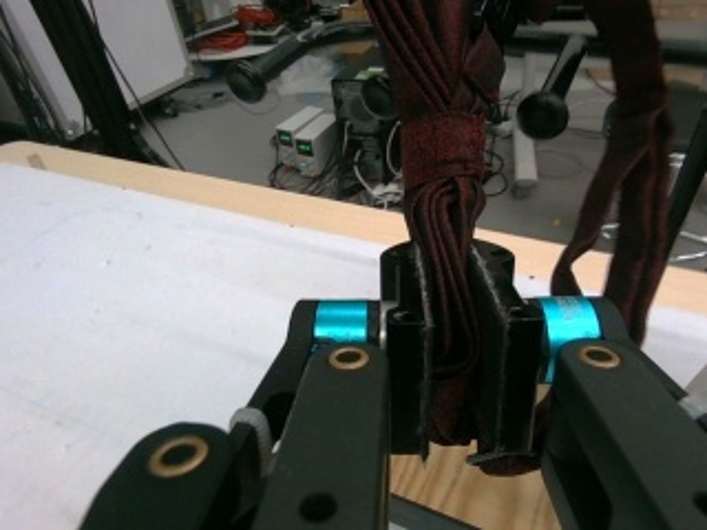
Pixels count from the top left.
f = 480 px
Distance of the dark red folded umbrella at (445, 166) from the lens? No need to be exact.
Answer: 9 centimeters
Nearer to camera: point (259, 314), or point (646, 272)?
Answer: Point (646, 272)
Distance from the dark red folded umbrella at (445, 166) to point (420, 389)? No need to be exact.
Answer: 4 centimeters
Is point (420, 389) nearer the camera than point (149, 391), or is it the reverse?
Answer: Point (420, 389)
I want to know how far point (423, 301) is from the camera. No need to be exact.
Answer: 8 centimeters
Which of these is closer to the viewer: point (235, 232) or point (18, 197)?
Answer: Point (235, 232)
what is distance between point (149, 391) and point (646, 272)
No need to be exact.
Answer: 28 centimeters
